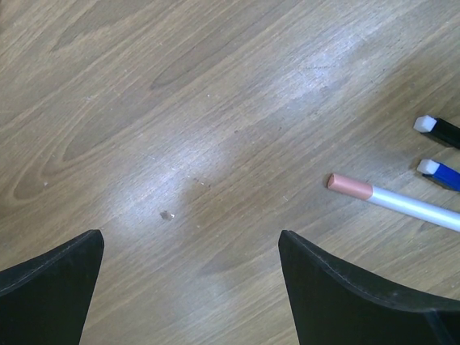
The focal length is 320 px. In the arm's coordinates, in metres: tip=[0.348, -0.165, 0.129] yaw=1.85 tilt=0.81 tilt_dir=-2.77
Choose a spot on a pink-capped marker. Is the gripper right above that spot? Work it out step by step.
Pink-capped marker: pixel (403, 204)
Going straight down, the gripper lands at: (209, 211)
Offset right in the image ≈ 0.148 m
Offset up in the image ≈ 0.007 m
Image right, in the arm's axes = (cos(yaw), sin(yaw)) = (cos(1.85), sin(1.85)) = (-0.276, 0.961)
Image up, in the arm's axes = (-sin(yaw), cos(yaw)) = (-0.961, -0.276)
Move = offset right * image right + offset up * image up = 0.148 * (-0.276, 0.961) + 0.007 * (-0.961, -0.276) = (-0.048, 0.140) m
Target = tip + move = (0.348, -0.165) + (-0.048, 0.140) = (0.300, -0.025) m
Distance to move = sqrt((-0.048)^2 + 0.140^2) = 0.148 m
Lined up (within 0.02 m)? 0.148 >= 0.02, so no
